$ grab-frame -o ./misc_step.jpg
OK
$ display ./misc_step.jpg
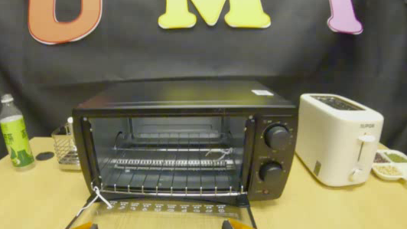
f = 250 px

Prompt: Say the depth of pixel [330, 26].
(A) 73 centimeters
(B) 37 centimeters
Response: A

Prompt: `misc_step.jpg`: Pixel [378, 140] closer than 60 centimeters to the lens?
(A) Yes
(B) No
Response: A

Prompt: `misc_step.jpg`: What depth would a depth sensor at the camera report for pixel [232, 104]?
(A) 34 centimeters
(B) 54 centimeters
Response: A

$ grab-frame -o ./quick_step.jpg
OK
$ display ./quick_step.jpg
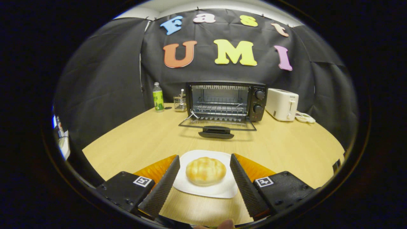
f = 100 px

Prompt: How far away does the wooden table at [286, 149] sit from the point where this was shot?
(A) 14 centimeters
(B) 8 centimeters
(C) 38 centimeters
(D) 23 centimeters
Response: D

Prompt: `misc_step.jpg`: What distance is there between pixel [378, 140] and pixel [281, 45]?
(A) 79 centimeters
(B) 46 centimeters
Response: B

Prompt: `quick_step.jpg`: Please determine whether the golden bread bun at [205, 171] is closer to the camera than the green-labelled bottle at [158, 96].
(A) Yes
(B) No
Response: A

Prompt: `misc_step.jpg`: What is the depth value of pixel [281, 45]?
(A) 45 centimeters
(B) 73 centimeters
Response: B

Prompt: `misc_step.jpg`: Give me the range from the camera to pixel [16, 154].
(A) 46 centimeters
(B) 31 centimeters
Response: A

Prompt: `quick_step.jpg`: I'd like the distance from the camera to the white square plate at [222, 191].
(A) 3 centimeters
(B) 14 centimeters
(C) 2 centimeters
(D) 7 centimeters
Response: B

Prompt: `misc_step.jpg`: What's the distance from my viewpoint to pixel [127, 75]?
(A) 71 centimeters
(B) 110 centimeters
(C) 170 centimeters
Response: A

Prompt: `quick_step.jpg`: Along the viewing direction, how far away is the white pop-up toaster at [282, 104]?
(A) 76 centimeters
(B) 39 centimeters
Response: B

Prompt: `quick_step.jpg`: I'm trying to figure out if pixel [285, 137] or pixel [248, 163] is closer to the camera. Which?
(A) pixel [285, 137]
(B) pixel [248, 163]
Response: B

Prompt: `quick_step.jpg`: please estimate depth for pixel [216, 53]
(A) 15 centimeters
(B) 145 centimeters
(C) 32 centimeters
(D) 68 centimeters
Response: D

